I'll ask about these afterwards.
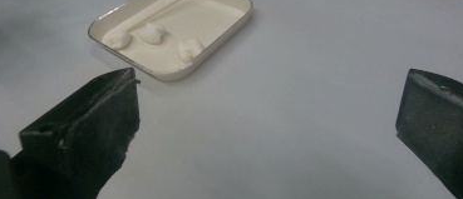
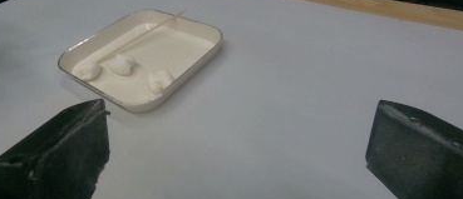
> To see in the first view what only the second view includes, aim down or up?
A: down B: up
B
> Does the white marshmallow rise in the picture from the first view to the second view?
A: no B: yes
A
